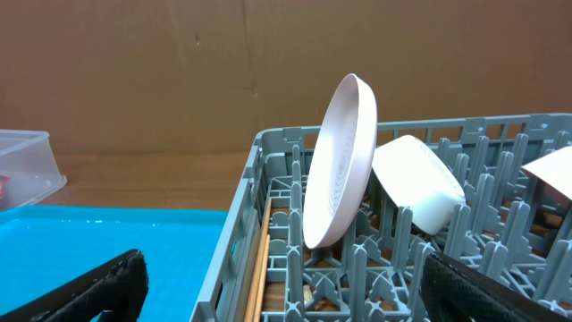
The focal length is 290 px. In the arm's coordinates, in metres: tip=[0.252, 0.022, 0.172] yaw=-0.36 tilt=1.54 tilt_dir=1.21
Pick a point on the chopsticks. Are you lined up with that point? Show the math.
Chopsticks: pixel (262, 259)
Spot straight below the gripper: below the picture
Error right in the picture ≈ -0.036 m
Error up in the picture ≈ 0.168 m
Picture right, in the arm's axes = (cos(yaw), sin(yaw)) = (cos(-0.36), sin(-0.36)) = (0.936, -0.352)
Picture up, in the arm's axes = (-sin(yaw), cos(yaw)) = (0.352, 0.936)
Move = error right × picture right + error up × picture up = -0.036 × (0.936, -0.352) + 0.168 × (0.352, 0.936) = (0.025, 0.170) m
New position = tip + move = (0.252, 0.022) + (0.025, 0.170) = (0.277, 0.192) m
Length of the move = √(0.025² + 0.170²) = 0.172 m
Lined up (within 0.02 m)? 0.172 ≥ 0.02, so no
